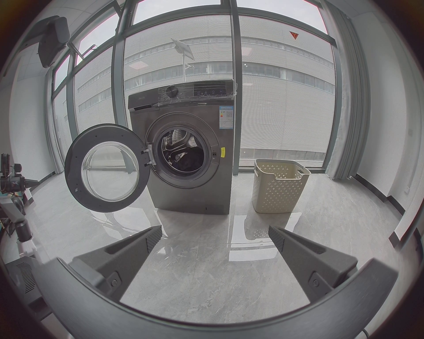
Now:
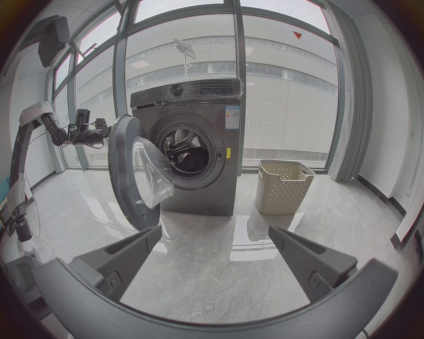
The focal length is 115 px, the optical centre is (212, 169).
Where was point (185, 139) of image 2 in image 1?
[182, 139]
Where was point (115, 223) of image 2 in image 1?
[113, 223]
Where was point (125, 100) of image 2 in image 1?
[124, 101]
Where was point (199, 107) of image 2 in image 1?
[194, 108]
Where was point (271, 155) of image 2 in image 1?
[268, 154]
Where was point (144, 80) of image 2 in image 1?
[143, 80]
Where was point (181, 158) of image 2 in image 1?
[178, 157]
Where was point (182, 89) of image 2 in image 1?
[177, 91]
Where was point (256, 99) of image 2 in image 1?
[253, 99]
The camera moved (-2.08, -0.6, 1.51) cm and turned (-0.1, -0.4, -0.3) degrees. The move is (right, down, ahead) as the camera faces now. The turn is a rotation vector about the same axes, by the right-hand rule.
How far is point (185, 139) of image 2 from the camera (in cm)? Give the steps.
Match in image 1: (182, 139)
Lens distortion: small
With the camera's turn undone = (182, 139) rotated by (0.1, 0.4, 0.3) degrees = (183, 139)
Disparity in x = 183 - 185 = -2 px, too small to triangulate
Depth ~ 59.3 cm
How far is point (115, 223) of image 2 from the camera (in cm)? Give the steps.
Match in image 1: (113, 223)
Lens distortion: too large to triangulate
Depth ~ 66.1 cm
